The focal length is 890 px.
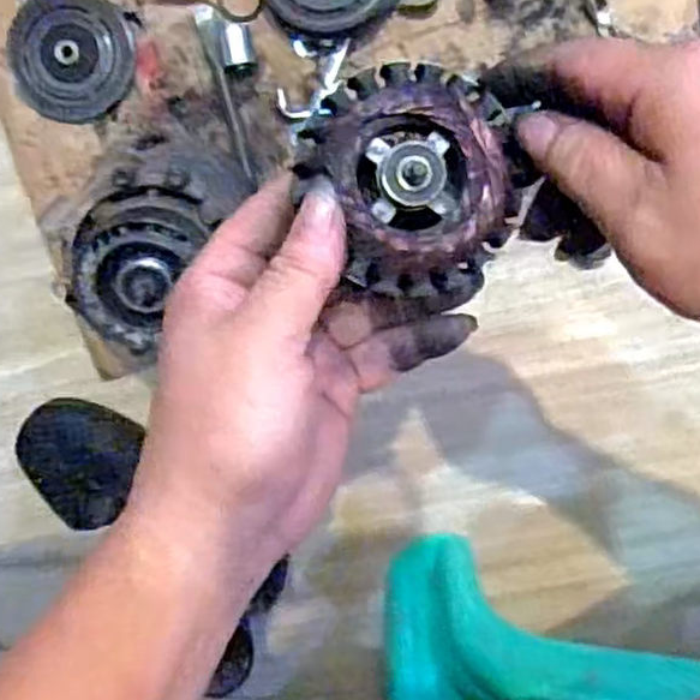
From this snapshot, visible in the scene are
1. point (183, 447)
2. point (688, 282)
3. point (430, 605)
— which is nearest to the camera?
point (688, 282)

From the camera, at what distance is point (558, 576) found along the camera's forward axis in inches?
28.72

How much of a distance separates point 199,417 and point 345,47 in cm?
51.1

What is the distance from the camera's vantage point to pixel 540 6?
2.230ft

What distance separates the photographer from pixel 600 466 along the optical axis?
0.725 m

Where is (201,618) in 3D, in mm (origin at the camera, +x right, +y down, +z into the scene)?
(-46, 83, 284)

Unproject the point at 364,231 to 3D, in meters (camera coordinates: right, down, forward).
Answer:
(0.005, -0.041, 0.301)

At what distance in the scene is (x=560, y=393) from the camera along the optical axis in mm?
725

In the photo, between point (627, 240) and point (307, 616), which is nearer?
point (627, 240)

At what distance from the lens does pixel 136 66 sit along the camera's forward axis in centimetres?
73.9

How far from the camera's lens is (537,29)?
682 mm

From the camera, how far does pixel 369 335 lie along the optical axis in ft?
1.098

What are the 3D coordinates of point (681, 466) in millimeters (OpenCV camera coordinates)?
(271, 95, 718)

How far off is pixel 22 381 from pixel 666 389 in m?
0.541

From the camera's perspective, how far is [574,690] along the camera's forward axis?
52.1 cm

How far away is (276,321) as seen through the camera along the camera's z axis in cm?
27.4

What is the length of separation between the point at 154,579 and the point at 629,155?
0.188 meters

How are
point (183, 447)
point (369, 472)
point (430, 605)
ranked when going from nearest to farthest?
point (183, 447) → point (430, 605) → point (369, 472)

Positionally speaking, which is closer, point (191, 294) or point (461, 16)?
point (191, 294)

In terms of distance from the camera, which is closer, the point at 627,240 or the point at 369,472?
the point at 627,240

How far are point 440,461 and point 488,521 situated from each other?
2.47 inches

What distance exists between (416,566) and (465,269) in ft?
1.545

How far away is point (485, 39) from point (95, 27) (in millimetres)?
321
